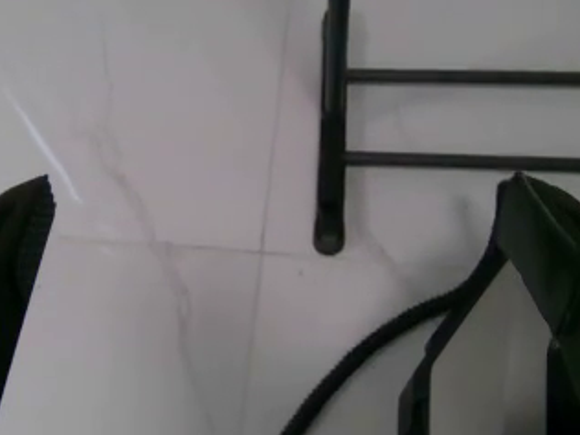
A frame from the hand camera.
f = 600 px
**Question:** Checking: how far is the spot at (x=224, y=83) from my camera right now? (in cm) A rough figure will do. Number only.
**Answer:** 92

**Question:** What's the range from the camera to the spot at (x=494, y=160)? (in cm) A rough figure will do. Number only.
**Answer:** 85

**Question:** How far is the spot at (x=459, y=353) from where the picture was taken? (in cm) A rough figure will do. Number only.
**Answer:** 51

**Question:** Which object lies further away from the lens, the spot at (x=10, y=2) or the spot at (x=571, y=171)?
**Answer:** spot at (x=10, y=2)

